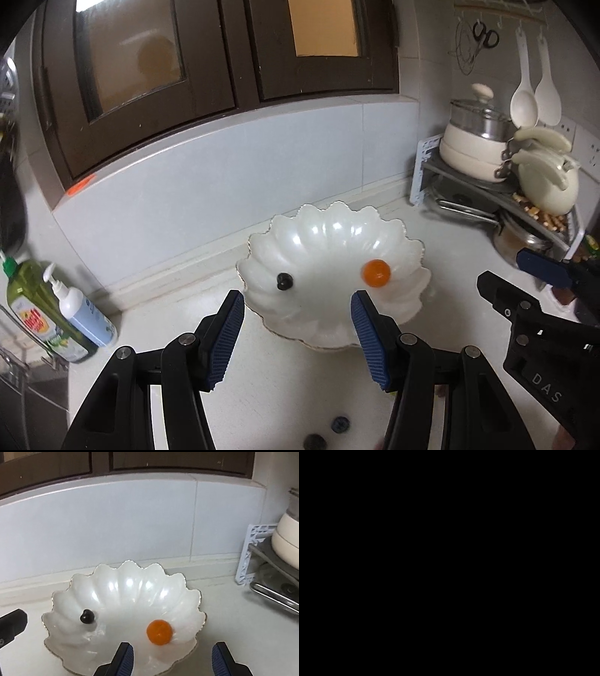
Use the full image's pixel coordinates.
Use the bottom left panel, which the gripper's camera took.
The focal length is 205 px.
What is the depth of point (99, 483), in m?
0.336
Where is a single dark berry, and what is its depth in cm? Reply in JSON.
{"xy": [87, 616], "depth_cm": 36.9}
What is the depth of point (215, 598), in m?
0.474
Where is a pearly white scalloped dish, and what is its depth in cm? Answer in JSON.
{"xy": [90, 580], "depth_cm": 41.3}
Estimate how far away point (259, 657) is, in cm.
34.6
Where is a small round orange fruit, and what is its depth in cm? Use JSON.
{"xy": [159, 632], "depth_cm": 33.8}
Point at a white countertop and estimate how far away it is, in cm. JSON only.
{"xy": [236, 616], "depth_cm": 42.7}
